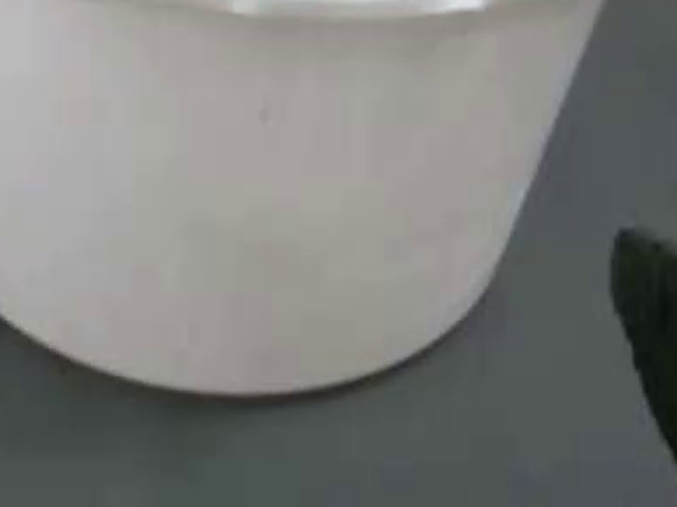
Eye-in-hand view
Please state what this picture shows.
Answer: The picture shows a close view of the lower part of a smooth, whitish, rounded object against a plain grey surface, with part of a dark object at the right edge.
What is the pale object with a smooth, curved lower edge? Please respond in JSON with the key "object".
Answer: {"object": "a smooth, whitish container-like item, only partly in view"}
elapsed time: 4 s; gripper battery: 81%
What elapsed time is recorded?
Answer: 4 s
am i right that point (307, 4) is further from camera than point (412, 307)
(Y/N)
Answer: N
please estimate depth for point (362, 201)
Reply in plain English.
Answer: Maybe 20.0 cm.
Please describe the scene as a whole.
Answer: A smooth, off-white object with a rounded bottom edge extends past the top and left of the frame, with a shiny strip along its upper part. The background is a plain grey surface. A dark, tapered shape enters from the right side, and the image is somewhat blurry.
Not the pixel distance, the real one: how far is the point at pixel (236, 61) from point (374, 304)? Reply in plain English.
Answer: I get 7.0 cm.
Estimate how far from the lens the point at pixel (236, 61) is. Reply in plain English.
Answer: 17.1 cm or so.
